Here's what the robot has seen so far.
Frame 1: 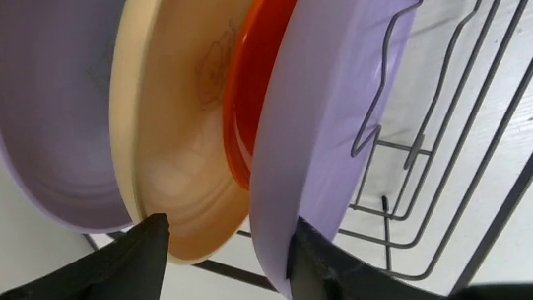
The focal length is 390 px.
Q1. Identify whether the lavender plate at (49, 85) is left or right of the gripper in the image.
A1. Left.

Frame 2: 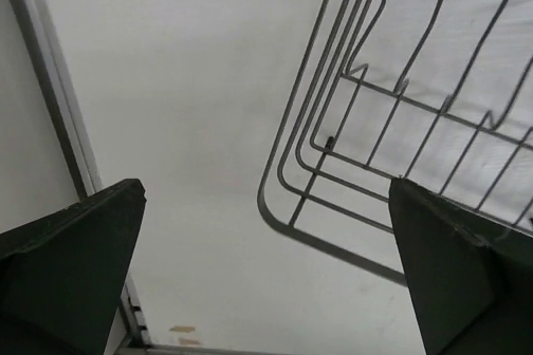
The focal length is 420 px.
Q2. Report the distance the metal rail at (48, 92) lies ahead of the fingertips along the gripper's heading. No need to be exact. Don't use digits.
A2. Two hundred twenty-two millimetres.

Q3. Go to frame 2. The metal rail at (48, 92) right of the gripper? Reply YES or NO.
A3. NO.

